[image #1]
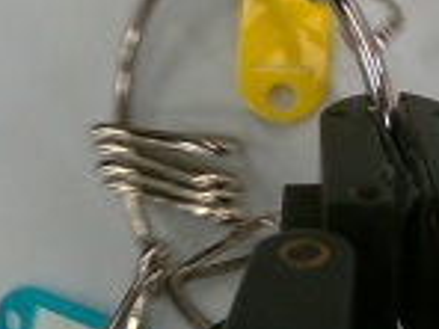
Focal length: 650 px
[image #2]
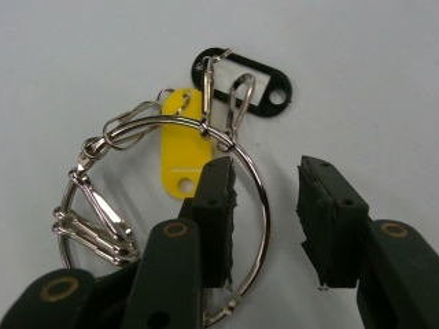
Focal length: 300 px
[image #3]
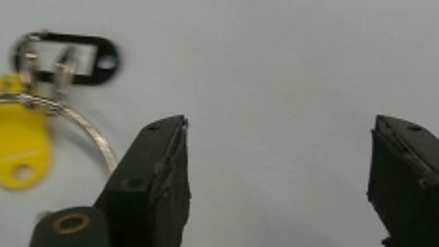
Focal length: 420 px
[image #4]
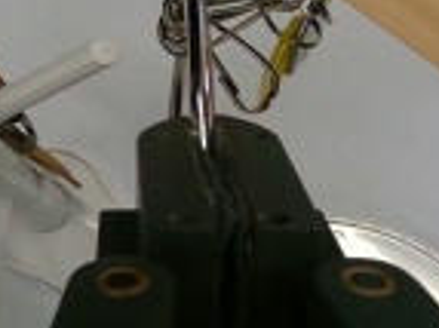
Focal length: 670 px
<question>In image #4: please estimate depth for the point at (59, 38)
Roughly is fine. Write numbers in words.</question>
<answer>Three hundred twenty-two millimetres.</answer>
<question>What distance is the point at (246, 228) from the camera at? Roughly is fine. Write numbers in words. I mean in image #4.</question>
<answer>Eighty-five millimetres.</answer>
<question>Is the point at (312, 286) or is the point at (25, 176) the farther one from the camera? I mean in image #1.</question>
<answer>The point at (25, 176).</answer>
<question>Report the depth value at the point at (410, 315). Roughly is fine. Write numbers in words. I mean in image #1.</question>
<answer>Eighty-five millimetres.</answer>
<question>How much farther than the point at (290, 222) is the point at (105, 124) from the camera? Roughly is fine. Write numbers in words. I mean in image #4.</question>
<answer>Two hundred twenty-seven millimetres.</answer>
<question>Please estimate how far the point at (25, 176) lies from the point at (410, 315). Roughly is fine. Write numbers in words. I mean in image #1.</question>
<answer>One hundred twenty-seven millimetres.</answer>
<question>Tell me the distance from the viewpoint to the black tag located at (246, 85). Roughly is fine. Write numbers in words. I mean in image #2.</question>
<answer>One hundred thirty-three millimetres.</answer>
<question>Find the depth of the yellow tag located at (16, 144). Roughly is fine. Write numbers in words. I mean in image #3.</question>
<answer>One hundred sixty-four millimetres.</answer>
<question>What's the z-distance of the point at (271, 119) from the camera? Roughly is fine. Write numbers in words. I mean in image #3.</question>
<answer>One hundred sixty-six millimetres.</answer>
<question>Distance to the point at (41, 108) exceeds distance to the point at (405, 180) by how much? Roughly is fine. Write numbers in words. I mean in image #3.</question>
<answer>Seventy-seven millimetres.</answer>
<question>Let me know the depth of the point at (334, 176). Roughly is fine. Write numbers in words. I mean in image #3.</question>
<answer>One hundred fifty-four millimetres.</answer>
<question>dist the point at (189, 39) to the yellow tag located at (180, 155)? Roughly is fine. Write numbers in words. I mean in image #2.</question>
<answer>Sixty millimetres.</answer>
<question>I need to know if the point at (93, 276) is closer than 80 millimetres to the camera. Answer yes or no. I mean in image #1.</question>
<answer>No.</answer>
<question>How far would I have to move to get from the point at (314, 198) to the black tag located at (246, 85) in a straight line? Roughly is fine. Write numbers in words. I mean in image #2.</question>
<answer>Sixty-nine millimetres.</answer>
